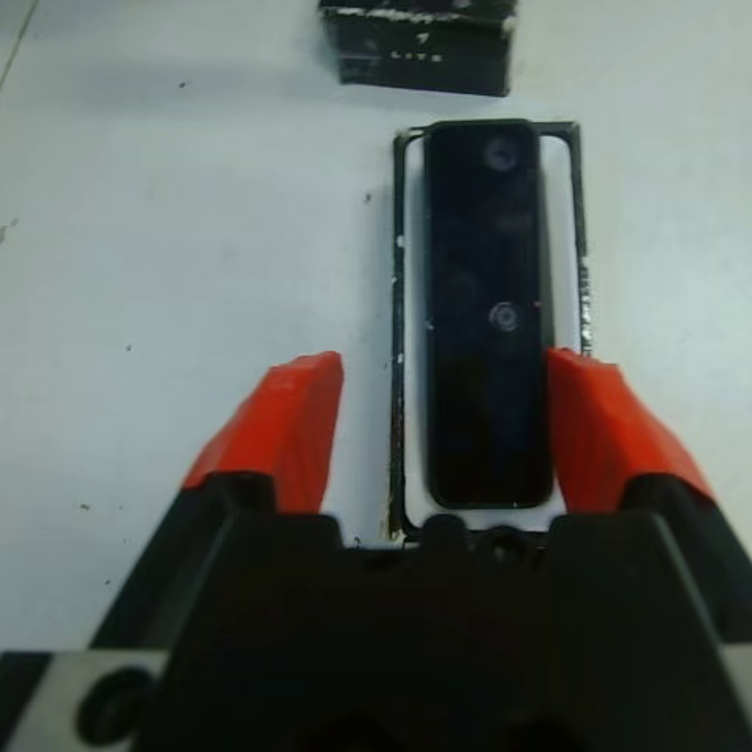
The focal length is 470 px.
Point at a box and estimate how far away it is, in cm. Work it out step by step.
Position in the image: (442, 46)
Endpoints: (332, 48), (511, 48)
Span in pixels = 511 - 332 = 179 px
Physical span ≈ 5.2 cm
Depth = focal length × physical span / span in pixels = 470 × 5.2 / 179 = 13.7 cm
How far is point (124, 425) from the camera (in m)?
0.140
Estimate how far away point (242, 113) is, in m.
0.149
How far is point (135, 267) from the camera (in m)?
0.145
